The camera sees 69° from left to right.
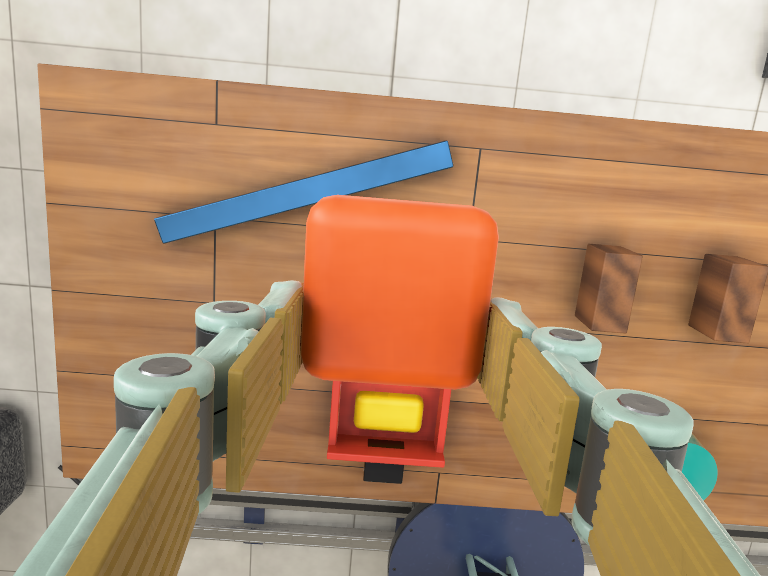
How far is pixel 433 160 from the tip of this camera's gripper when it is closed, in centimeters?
48.6

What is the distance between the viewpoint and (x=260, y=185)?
26.68 inches

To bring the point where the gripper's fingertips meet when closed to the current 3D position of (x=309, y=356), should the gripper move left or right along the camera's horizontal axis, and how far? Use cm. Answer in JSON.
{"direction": "left", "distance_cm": 3.1}

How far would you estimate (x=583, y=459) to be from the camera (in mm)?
133

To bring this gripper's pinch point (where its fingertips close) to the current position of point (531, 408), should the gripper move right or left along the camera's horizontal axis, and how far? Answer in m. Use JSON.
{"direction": "right", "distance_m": 0.036}

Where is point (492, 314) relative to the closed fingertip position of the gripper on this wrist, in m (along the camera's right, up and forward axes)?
(0.036, 0.012, 0.005)

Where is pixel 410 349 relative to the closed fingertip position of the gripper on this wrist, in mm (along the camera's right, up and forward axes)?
(6, 0, 5)

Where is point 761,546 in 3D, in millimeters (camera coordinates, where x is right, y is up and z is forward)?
(1142, -782, 1692)

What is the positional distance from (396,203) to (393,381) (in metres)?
0.066

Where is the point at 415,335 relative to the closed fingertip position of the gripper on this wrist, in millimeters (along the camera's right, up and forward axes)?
(8, 5, 3)

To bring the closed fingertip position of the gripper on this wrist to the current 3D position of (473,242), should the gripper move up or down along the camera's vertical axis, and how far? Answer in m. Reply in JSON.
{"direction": "up", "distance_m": 0.038}

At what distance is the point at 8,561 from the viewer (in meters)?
1.675

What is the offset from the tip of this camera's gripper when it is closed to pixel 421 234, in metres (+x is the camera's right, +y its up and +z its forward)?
(0.009, 0.041, -0.006)

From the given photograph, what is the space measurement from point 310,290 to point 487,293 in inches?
2.51

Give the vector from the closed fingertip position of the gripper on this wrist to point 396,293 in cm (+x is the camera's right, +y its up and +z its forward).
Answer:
(0.1, 2.0, -0.1)

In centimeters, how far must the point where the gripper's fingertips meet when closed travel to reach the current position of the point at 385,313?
1.3

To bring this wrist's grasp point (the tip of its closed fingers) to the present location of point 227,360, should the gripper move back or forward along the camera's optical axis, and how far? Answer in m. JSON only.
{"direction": "back", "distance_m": 0.057}

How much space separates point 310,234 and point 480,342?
0.241 ft

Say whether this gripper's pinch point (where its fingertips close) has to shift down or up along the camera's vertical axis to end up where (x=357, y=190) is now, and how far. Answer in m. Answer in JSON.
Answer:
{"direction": "up", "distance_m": 0.137}

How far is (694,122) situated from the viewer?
54.30 inches
